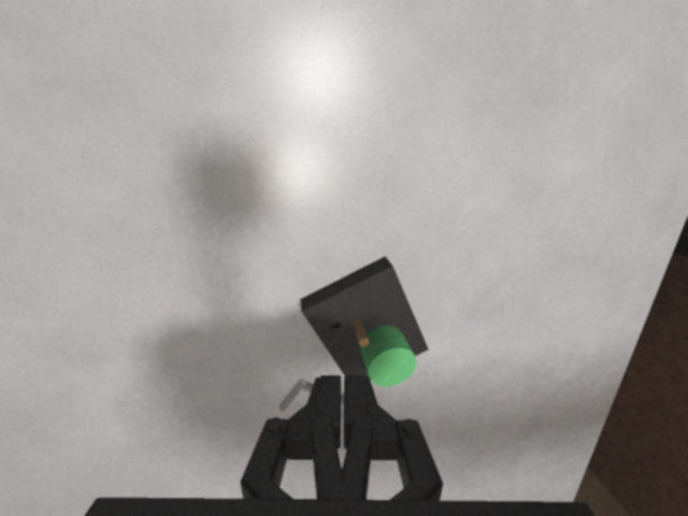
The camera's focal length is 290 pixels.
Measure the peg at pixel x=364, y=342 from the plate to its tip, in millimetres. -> About 19 millimetres
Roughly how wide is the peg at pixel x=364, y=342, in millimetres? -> About 6 millimetres
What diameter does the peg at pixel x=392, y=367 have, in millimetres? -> About 33 millimetres
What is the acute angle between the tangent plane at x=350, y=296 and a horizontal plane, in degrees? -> About 0 degrees
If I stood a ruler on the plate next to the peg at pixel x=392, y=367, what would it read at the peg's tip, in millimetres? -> About 23 millimetres
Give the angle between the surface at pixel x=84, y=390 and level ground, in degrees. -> About 0 degrees
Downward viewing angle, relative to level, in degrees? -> About 63 degrees
